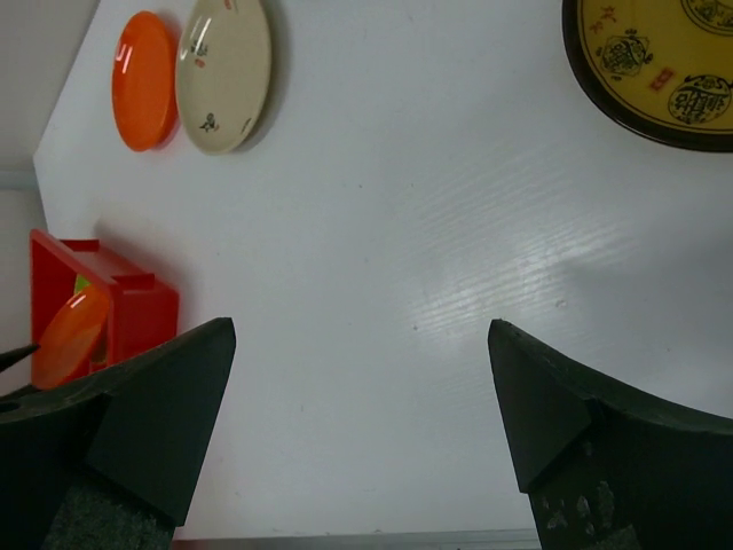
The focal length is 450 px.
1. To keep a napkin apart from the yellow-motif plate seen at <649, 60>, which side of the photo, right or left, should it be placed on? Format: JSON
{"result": "left"}
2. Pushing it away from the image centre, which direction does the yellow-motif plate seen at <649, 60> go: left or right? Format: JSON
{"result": "right"}
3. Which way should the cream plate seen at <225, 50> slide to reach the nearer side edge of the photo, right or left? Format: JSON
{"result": "left"}
